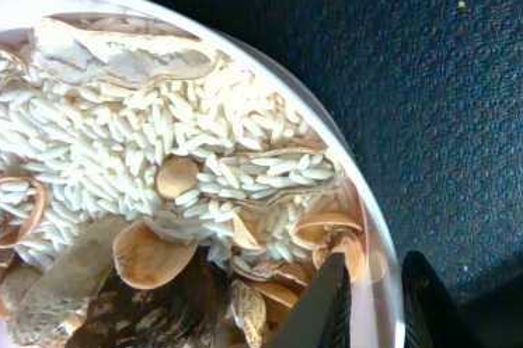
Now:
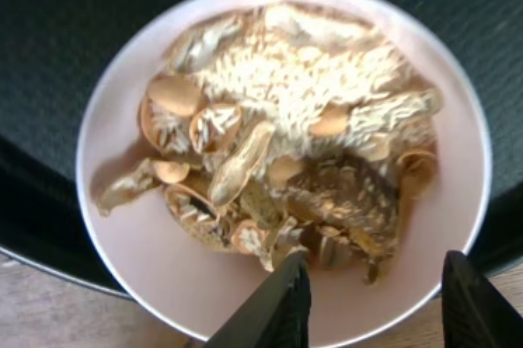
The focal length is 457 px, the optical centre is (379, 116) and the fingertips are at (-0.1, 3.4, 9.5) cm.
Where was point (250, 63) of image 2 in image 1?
[34, 114]
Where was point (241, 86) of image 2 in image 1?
[31, 147]
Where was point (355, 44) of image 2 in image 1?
[182, 67]
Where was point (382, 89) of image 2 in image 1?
[247, 129]
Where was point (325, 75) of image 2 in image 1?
[148, 118]
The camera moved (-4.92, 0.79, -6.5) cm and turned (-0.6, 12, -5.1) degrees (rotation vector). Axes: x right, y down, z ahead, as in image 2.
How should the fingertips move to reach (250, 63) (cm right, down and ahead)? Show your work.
In image 1: (34, 114)
Lens distortion: small
Without the rotation = (34, 114) rotated by (0.6, -12, 5.1) degrees = (-145, 66)
Parallax in x = -145 - 250 = -395 px
Pixels from centre = -145 - 379 = -524 px
Depth = (focal length · move right - pixels from centre · move ahead) / parallax = (457 · (-4.92) - (-524) · (-6.5)) / (-395) = (-2248.44 - 3406) / (-395) = -5654.44 / (-395) = 14.3 cm
Right of the camera = (x - centre x) · depth / focal length = (250 - 379) · 14.3 / 457 = -4.0 cm
Down from the camera = (y - centre y) · depth / focal length = (63 - 116) · 14.3 / 457 = -1.7 cm
Offset = (right, down, depth) - fingertips = (-4.0, -1.7, 14.3) - (-0.1, 3.4, 9.5) = (-3.9, -5.1, 4.8) cm
If I closed now, would that point be between the fingertips? no
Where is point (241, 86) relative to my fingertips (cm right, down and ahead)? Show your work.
In image 1: (31, 147)
Lens distortion: small
Without the rotation = (31, 147) rotated by (0.6, -12, 5.1) degrees = (-153, 106)
Parallax in x = -153 - 241 = -394 px
Pixels from centre = -153 - 379 = -532 px
Depth = (focal length · move right - pixels from centre · move ahead) / parallax = (457 · (-4.92) - (-532) · (-6.5)) / (-394) = (-2248.44 - 3458) / (-394) = -5706.44 / (-394) = 14.5 cm
Right of the camera = (x - centre x) · depth / focal length = (241 - 379) · 14.5 / 457 = -4.4 cm
Down from the camera = (y - centre y) · depth / focal length = (86 - 116) · 14.5 / 457 = -1.0 cm
Offset = (right, down, depth) - fingertips = (-4.4, -1.0, 14.5) - (-0.1, 3.4, 9.5) = (-4.3, -4.4, 5.0) cm
If I closed now, would that point be between the fingertips? no
